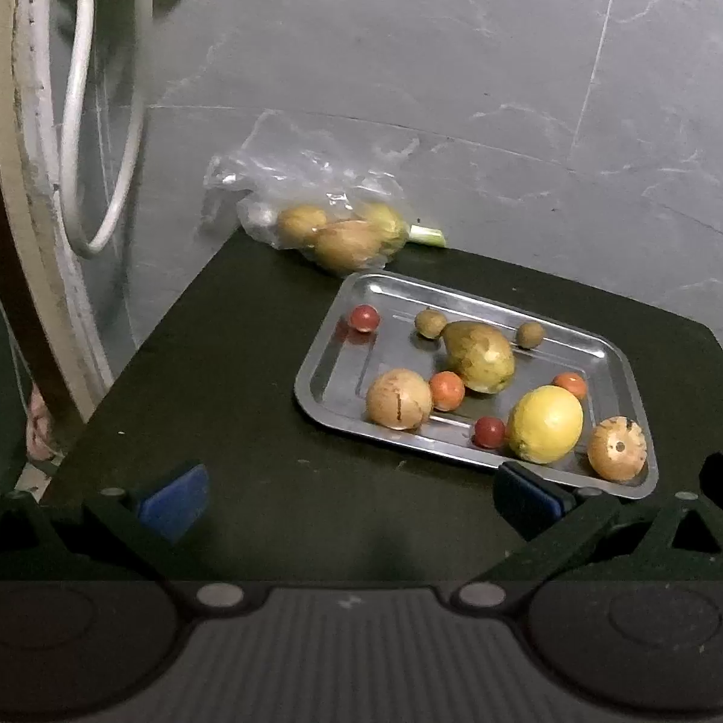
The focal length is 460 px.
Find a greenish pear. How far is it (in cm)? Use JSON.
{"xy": [479, 355], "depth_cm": 34.6}
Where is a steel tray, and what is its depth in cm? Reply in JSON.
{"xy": [329, 355], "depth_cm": 37.2}
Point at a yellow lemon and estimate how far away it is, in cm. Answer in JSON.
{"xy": [544, 423], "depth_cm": 29.6}
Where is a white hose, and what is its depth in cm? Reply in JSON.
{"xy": [70, 138], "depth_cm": 32.1}
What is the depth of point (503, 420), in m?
0.35
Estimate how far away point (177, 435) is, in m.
0.30
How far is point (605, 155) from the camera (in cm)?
43.2
